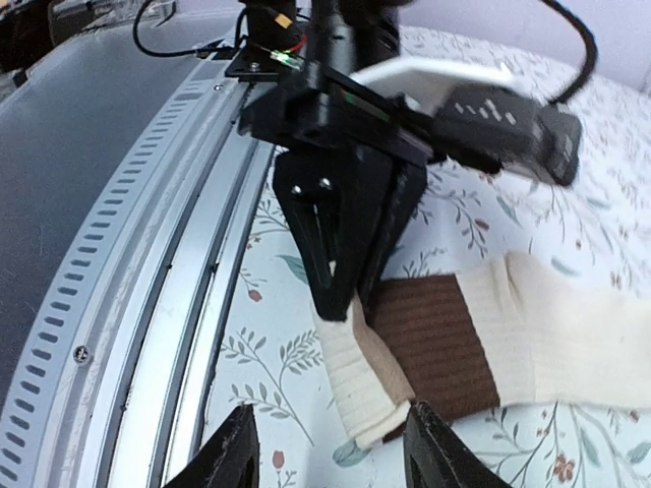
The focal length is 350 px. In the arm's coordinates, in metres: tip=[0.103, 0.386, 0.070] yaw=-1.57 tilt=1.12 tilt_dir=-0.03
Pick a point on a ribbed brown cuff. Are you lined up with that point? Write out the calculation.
Ribbed brown cuff: pixel (421, 320)
Going straight down, the gripper lands at: (324, 440)
Gap right in the picture ≈ 0.050 m
Gap up in the picture ≈ 0.058 m
Picture right, in the arm's axes = (cos(yaw), sin(yaw)) = (cos(-1.57), sin(-1.57)) = (0.001, -1.000)
Picture up, in the arm's axes = (-sin(yaw), cos(yaw)) = (1.000, 0.001)
Move = gap right × picture right + gap up × picture up = 0.050 × (0.001, -1.000) + 0.058 × (1.000, 0.001) = (0.058, -0.050) m
New position = tip + move = (0.103, 0.386) + (0.058, -0.050) = (0.161, 0.336) m
Distance to move = √(0.058² + (-0.050)²) = 0.077 m
Lined up (within 0.02 m)? 0.077 ≥ 0.02, so no
